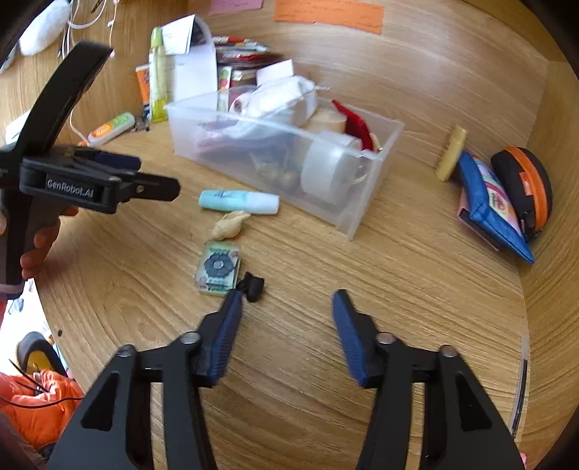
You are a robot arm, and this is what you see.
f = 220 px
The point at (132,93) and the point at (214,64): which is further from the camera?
the point at (132,93)
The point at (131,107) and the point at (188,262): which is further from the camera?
the point at (131,107)
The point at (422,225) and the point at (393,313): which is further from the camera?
the point at (422,225)
